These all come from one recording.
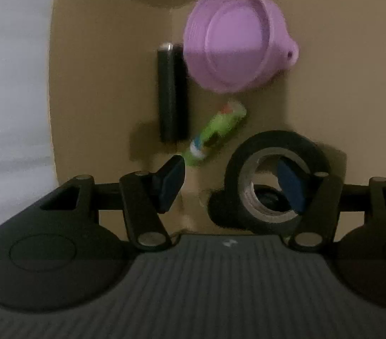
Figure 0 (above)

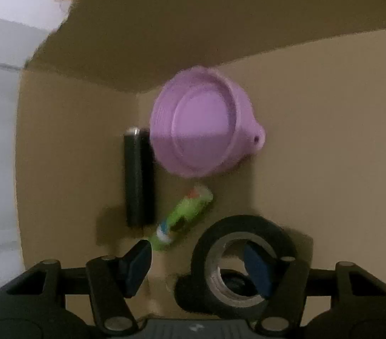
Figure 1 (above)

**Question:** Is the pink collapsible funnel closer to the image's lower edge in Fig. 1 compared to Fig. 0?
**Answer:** yes

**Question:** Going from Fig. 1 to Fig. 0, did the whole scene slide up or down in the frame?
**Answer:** up

